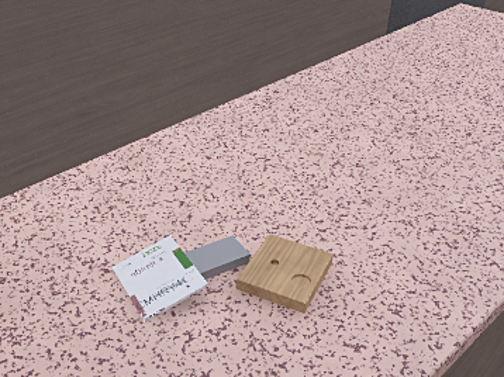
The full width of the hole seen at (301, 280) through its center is 2.3 cm.
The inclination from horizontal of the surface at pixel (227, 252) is 0 degrees.
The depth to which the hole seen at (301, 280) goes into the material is 0.4 cm.
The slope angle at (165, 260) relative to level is 13 degrees.
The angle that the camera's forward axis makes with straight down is 56 degrees.
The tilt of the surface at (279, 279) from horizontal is 0 degrees.
